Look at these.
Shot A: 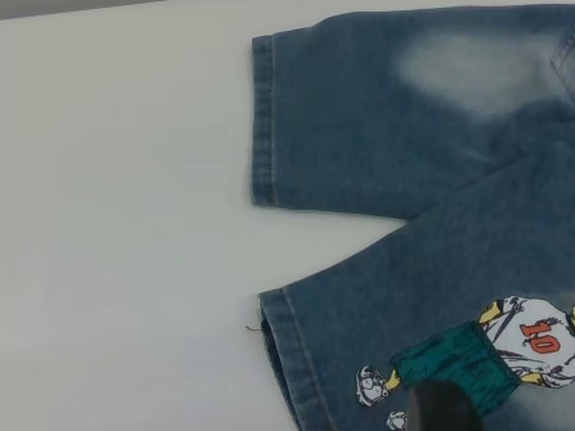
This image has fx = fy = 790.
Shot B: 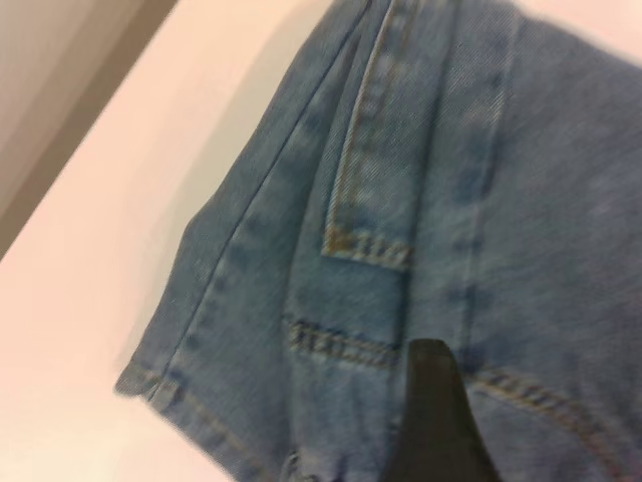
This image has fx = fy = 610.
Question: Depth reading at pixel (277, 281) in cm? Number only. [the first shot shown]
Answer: 52.6

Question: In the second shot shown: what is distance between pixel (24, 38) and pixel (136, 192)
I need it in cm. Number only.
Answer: 10.4

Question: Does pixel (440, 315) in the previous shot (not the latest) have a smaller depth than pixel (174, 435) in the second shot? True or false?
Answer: false

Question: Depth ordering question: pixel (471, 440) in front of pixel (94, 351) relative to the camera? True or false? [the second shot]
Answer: true

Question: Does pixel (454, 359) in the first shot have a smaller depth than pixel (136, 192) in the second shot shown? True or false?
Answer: false

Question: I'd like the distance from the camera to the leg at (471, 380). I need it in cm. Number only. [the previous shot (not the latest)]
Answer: 46.9

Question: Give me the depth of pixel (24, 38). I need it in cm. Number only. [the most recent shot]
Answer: 31.8

